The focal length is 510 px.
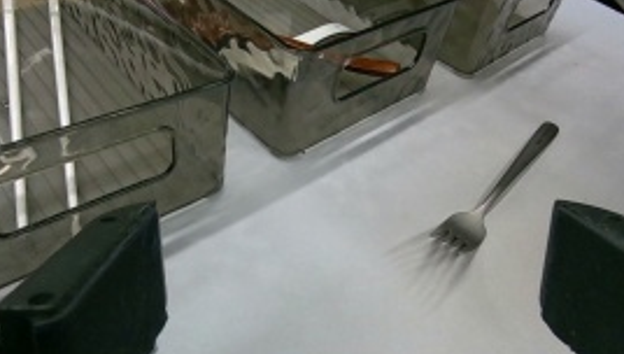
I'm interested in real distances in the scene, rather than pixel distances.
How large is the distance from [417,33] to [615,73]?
0.231 meters

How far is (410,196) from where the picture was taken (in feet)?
1.008

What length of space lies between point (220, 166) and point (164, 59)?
2.79 inches

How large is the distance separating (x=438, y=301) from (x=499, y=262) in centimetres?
4.9

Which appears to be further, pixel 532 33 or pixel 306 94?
pixel 532 33

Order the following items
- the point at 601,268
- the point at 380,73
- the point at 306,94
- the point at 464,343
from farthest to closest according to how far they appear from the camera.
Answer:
the point at 380,73 > the point at 306,94 > the point at 464,343 > the point at 601,268

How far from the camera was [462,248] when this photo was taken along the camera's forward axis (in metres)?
0.284

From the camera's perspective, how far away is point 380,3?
0.398 meters

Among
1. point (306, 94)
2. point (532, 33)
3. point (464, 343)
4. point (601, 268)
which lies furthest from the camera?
point (532, 33)

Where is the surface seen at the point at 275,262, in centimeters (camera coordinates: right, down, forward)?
(-1.9, 4.4, 25.9)

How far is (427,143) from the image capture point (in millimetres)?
346

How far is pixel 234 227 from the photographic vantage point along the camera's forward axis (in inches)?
10.67

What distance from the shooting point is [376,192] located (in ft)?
1.004

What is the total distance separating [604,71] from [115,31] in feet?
1.359

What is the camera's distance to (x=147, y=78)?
1.043 feet

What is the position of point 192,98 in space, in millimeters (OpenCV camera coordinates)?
(-54, -35, 227)

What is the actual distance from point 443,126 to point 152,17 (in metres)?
0.206

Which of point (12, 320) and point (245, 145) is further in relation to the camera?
point (245, 145)

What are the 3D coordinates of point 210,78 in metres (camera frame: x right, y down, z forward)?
(-0.050, -0.049, 0.252)

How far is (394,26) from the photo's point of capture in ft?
0.984

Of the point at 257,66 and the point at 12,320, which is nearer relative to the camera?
the point at 12,320

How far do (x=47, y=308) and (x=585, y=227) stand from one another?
0.269 ft

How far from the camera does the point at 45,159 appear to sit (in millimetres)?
195
